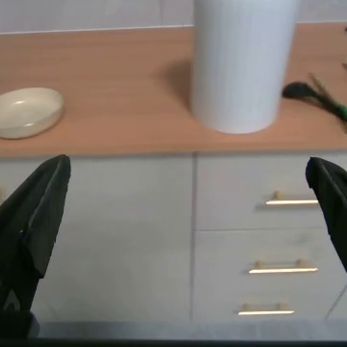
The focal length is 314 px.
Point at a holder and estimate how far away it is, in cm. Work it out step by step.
Location: (242, 63)
Edge pixels: (193, 64), (286, 67)
Span in pixels = √((286 - 193)² + (67 - 64)²) = 93 px
Actual span ≈ 13.5 cm
Distance = focal length × actual span / span in pixels = 314 × 13.5 / 93 = 45.6 cm
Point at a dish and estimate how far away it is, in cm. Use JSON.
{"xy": [22, 110], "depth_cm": 57.3}
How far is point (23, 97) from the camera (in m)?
0.580
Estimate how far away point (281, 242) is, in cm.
68.4
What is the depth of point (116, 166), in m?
0.527
